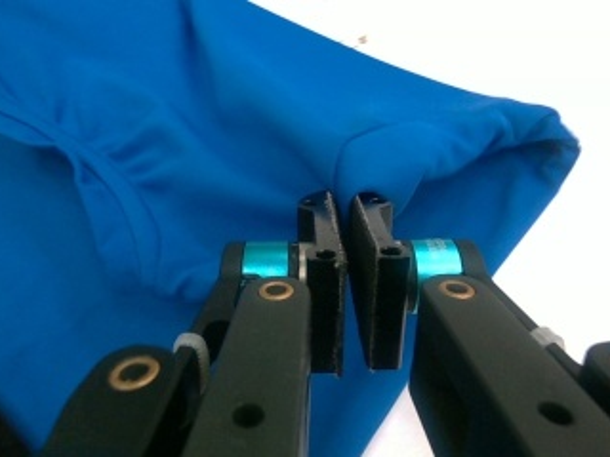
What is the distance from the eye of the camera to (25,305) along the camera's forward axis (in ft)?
0.579

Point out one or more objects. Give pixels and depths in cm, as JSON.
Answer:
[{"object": "folded shirt", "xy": [210, 122], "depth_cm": 17.6}]

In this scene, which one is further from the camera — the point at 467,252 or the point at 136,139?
the point at 136,139

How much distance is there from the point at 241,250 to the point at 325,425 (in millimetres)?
75

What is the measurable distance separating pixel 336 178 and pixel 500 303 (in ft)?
0.269

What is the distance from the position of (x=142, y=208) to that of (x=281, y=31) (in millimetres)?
106

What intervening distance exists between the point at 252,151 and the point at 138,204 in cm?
5.2

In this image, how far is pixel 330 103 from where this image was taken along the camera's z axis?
0.538 ft

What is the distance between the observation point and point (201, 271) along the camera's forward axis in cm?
16.0

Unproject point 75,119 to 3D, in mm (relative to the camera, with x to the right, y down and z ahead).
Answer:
(-104, -50, 185)

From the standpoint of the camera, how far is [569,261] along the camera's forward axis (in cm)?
16.6

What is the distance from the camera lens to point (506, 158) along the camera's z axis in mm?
172

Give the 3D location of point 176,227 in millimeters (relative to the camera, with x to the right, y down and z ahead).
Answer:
(-53, 0, 169)

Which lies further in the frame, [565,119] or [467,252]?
[565,119]

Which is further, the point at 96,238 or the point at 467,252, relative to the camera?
the point at 96,238

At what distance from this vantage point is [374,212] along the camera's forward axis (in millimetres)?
101

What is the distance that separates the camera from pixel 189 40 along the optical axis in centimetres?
19.1

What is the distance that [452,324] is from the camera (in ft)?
0.209
